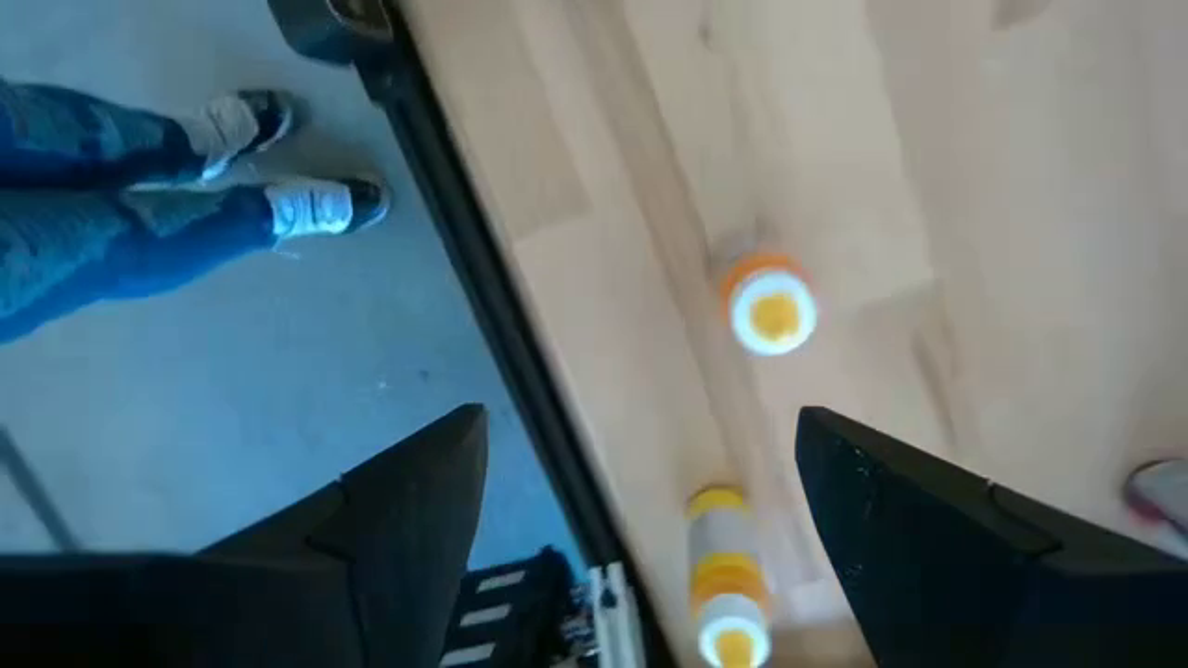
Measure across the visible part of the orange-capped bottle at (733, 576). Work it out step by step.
Physical size: about 3.3 cm
Opposite edges: (688, 579), (764, 574)
Size in pixels = sqrt((764 - 688)^2 + (579 - 574)^2) = 76 px
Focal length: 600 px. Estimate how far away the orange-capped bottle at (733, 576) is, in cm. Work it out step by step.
Depth = focal length * physical size / size in pixels = 600 * 3.3 / 76 = 26.1 cm
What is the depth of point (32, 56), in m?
1.233
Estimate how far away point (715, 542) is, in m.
0.276
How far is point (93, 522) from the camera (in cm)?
152.6
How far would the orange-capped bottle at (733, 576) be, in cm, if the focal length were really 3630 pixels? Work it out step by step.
Depth = focal length * physical size / size in pixels = 3630 * 3.3 / 76 = 157.6 cm
